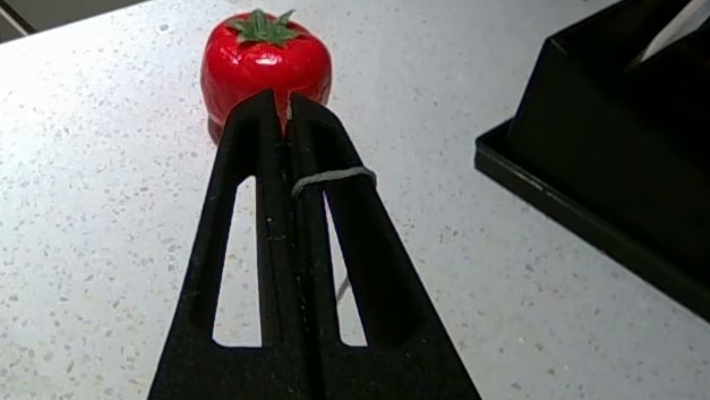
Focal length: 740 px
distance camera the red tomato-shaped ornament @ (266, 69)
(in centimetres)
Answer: 39.5
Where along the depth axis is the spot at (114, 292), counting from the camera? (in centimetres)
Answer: 33.9
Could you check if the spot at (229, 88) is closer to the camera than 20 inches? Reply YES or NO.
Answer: YES
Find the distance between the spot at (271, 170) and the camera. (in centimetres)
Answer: 10.4
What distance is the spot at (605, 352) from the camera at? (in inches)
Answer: 14.9
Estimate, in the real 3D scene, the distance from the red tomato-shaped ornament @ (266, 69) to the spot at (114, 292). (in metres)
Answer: 0.144
